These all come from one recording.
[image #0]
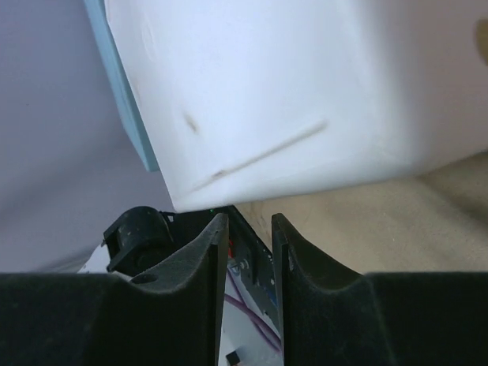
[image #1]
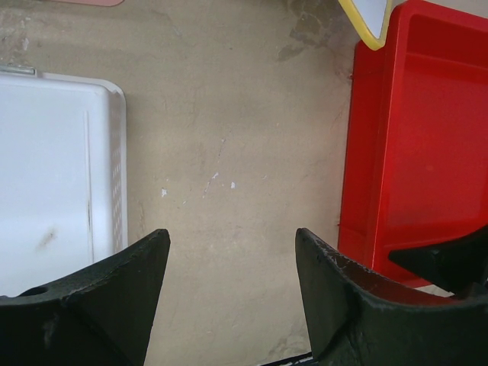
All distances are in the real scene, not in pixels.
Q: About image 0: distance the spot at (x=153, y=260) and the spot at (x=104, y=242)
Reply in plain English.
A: It comes to 82 millimeters.
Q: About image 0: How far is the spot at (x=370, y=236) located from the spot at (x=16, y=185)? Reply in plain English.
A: That's roughly 632 millimeters.
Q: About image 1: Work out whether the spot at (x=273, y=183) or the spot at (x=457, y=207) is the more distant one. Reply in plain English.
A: The spot at (x=457, y=207) is more distant.
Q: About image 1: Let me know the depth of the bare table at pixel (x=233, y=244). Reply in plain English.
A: The bare table at pixel (x=233, y=244) sits about 327 millimeters away.
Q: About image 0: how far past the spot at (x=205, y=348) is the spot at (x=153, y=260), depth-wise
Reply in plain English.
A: About 298 millimeters further away.
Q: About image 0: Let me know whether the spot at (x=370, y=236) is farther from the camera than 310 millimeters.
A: no
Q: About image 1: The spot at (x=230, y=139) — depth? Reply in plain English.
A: It's roughly 307 millimeters from the lens.
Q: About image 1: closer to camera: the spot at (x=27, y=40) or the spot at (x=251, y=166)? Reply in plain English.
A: Pretty sure it's the spot at (x=27, y=40).
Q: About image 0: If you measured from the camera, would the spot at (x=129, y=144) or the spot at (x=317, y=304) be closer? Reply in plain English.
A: That would be the spot at (x=317, y=304).
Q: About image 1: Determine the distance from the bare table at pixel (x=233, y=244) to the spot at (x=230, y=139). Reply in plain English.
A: The distance is about 115 millimeters.
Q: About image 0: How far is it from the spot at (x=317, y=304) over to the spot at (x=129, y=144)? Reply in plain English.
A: Best guess: 643 millimeters.
